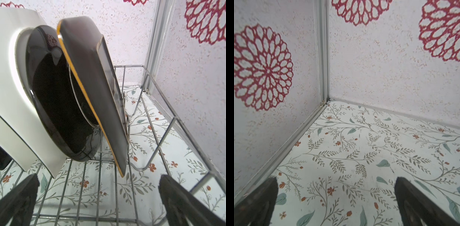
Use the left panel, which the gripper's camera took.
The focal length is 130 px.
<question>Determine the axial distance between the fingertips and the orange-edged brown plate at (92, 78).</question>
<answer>57mm or so.</answer>
